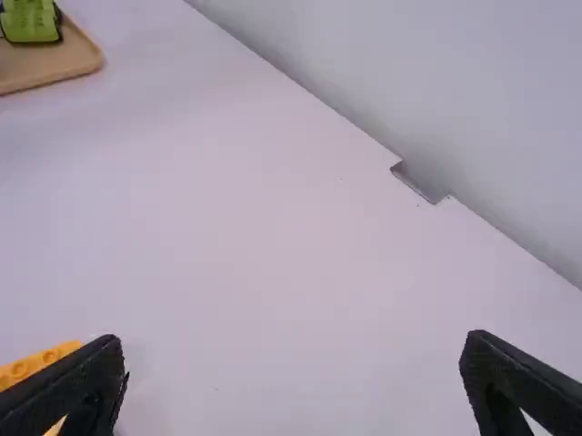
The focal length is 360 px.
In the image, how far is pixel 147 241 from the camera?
301mm

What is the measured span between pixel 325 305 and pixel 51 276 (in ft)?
0.698

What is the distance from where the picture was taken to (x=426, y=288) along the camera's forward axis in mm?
310

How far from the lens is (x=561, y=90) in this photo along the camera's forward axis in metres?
0.293

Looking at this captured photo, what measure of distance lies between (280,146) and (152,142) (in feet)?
0.450

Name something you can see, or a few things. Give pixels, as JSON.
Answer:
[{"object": "cropped toy car", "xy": [36, 366]}]

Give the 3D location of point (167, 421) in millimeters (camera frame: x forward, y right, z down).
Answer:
(222, -78, 125)

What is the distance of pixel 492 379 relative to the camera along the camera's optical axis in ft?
0.264

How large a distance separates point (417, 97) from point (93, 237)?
0.353 metres

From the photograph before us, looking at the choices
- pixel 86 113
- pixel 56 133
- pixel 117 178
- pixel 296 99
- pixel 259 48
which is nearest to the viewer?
pixel 117 178

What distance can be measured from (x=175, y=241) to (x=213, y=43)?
35.8cm

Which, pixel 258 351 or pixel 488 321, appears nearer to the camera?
pixel 258 351

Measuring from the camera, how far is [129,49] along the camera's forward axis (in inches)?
19.03

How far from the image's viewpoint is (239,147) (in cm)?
39.0

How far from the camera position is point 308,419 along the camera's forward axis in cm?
23.4

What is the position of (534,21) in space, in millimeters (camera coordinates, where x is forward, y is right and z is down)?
(286, 196, -163)

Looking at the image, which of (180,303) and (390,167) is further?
(390,167)

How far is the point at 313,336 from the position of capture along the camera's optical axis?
26.9 cm
